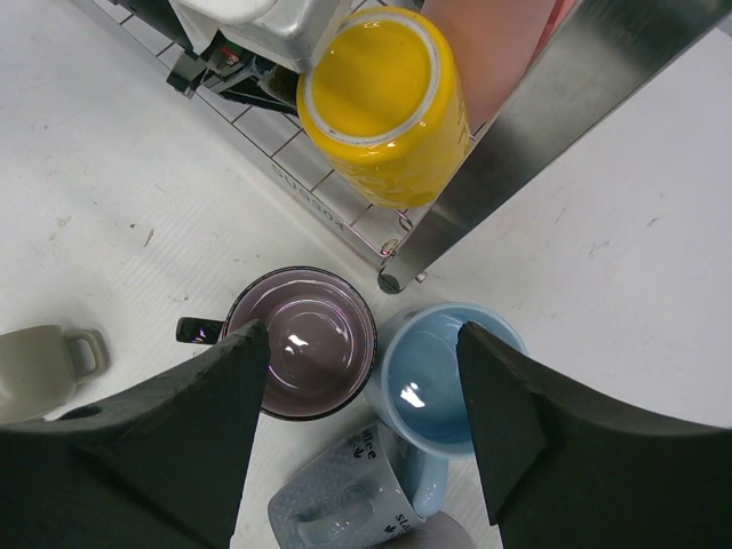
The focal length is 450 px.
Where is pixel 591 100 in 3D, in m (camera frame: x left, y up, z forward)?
(-0.047, 0.037, 0.092)

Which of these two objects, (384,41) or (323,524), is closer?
(384,41)

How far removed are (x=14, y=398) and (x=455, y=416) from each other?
0.271m

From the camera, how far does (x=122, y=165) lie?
355 millimetres

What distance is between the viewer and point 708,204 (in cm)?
38.4

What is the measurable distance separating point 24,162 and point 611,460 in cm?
43.7

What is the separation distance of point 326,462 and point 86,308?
21.5 cm

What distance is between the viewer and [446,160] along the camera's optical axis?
0.817 ft

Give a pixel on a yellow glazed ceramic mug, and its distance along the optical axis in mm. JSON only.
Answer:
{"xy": [383, 103], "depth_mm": 221}

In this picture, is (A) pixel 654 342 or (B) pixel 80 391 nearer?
(B) pixel 80 391

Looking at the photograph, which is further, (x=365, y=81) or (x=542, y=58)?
(x=365, y=81)

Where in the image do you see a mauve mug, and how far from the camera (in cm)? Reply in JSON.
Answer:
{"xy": [303, 344], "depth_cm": 32.9}

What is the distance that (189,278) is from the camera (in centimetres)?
34.3

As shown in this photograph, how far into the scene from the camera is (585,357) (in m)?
0.353

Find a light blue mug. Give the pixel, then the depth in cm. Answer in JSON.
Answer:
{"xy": [435, 383], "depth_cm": 28.7}

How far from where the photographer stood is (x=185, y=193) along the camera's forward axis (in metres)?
0.354

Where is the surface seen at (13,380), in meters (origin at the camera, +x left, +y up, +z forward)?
(0.218, -0.063, 0.271)

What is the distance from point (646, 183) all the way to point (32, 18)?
1.773 feet

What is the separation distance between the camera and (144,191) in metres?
0.352

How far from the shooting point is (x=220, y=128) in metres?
0.367
